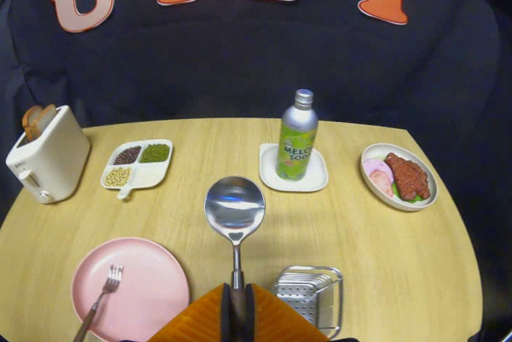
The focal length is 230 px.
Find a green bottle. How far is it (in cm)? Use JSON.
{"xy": [297, 136], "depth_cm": 34.9}
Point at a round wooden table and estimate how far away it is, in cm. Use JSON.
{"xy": [404, 267], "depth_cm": 30.3}
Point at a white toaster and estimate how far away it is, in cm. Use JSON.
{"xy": [50, 156], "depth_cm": 36.3}
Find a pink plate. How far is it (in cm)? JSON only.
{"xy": [146, 296], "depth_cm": 30.5}
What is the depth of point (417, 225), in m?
0.352
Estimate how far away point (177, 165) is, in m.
0.500
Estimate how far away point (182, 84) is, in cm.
62.2
